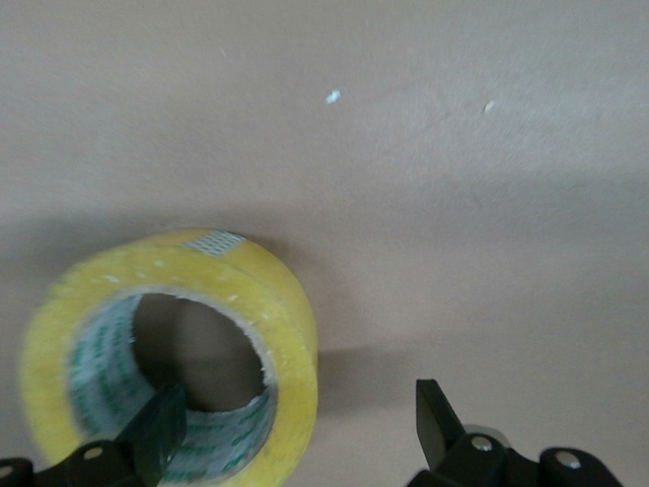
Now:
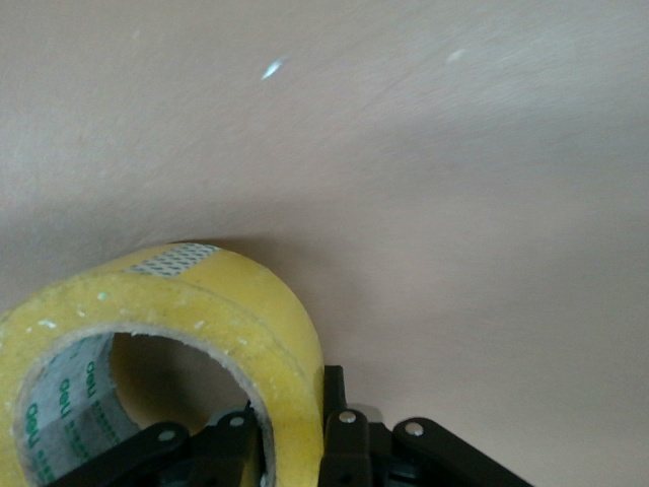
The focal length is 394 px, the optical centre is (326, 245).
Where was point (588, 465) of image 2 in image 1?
hidden
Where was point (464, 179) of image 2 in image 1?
[485, 210]
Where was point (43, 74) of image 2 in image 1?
[138, 74]
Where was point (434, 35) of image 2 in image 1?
[475, 85]
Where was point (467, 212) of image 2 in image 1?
[484, 239]
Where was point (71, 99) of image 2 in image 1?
[158, 98]
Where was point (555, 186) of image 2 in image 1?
[562, 226]
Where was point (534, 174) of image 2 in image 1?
[545, 213]
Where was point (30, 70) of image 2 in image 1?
[128, 69]
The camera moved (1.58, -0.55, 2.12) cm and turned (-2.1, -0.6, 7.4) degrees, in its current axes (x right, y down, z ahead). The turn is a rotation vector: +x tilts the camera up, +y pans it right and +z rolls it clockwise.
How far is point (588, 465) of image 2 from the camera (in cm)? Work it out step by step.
Match in image 1: hidden, so can't triangulate
Depth by eye ≈ 17.4 cm
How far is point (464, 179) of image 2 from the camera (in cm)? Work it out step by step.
Match in image 1: (485, 210)
Lens distortion: small
Without the rotation = (485, 210) rotated by (2.1, 0.6, -7.4) degrees = (484, 175)
Disparity in x = 484 − 464 = 20 px
Pixels from centre = 484 − 326 = 158 px
Depth = (focal length × move right − pixels from centre × move ahead) ÷ disparity = (394 × 1.58 − 158 × 2.12) ÷ 20 = (622.52 − 334.96) ÷ 20 = 287.56 ÷ 20 = 14.4 cm
